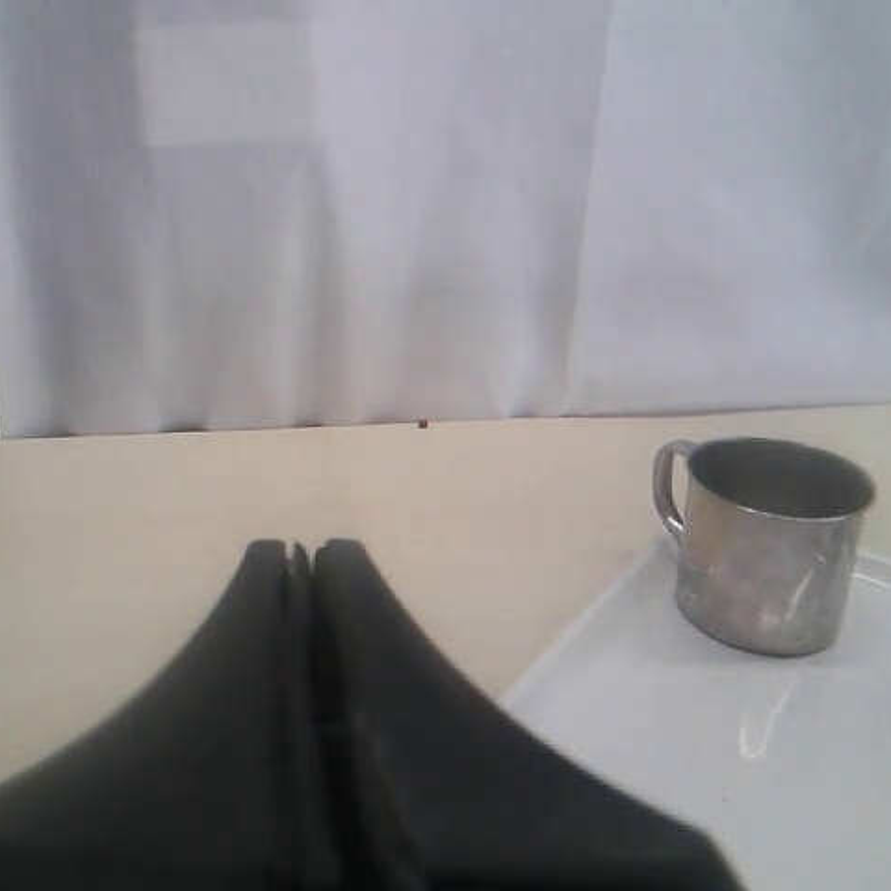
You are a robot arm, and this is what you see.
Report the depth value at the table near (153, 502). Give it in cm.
59.5
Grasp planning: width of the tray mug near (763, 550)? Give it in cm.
9.6
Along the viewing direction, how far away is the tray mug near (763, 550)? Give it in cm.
41.7
